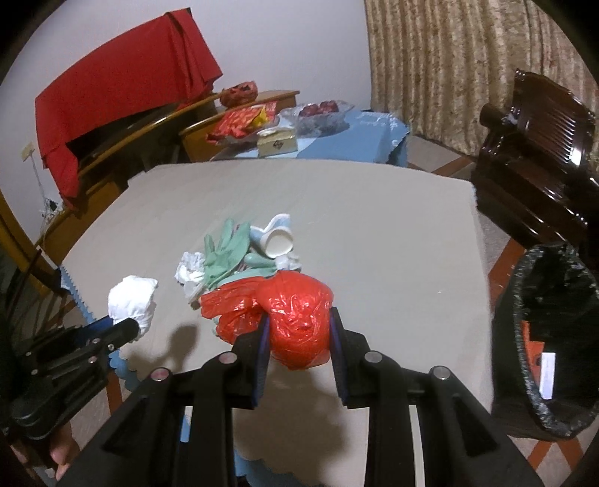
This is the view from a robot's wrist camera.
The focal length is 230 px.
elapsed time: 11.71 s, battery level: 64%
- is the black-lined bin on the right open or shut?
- it's open at the top.
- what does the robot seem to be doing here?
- clearing trash off a table
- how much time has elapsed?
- 11.71 s
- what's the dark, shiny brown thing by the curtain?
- it's a wooden chair with armrests.
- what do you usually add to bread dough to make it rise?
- yeast
- Could you tell me how far apart the spot at pixel (277, 144) and the red plastic bag at pixel (292, 314) really are (centimetres)?
- Approximately 61.1cm
